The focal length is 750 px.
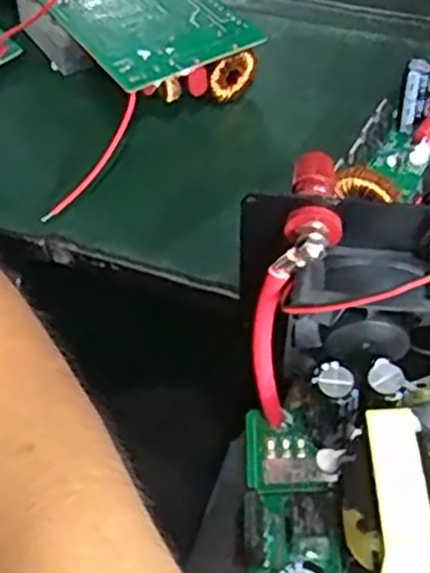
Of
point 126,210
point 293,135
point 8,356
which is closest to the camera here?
point 8,356

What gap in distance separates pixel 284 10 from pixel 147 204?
223mm

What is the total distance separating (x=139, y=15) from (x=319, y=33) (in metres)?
0.14

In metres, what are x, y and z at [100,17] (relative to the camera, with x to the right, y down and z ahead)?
(-0.071, -0.165, 0.454)

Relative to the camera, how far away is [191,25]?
445 mm

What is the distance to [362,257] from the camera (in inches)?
10.62

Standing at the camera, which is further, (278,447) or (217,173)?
(217,173)

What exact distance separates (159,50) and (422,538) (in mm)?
304

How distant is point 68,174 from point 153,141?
0.05 m

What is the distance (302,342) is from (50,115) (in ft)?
0.88

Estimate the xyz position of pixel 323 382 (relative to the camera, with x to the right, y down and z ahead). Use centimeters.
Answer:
(4.0, 3.4, 27.8)

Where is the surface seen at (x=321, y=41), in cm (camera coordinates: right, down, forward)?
(7.4, -17.1, 50.9)

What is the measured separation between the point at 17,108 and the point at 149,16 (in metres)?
0.10

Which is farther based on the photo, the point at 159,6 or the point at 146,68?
the point at 159,6

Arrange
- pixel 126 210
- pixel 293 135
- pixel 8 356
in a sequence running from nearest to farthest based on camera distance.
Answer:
1. pixel 8 356
2. pixel 126 210
3. pixel 293 135

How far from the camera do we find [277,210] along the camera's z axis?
0.26 metres

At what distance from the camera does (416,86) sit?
1.288ft

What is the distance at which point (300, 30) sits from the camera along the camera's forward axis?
1.704ft

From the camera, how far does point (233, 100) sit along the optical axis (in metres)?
0.47

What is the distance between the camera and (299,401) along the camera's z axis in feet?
1.05

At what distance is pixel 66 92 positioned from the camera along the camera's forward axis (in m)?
0.49

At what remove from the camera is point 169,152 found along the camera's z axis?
443 millimetres
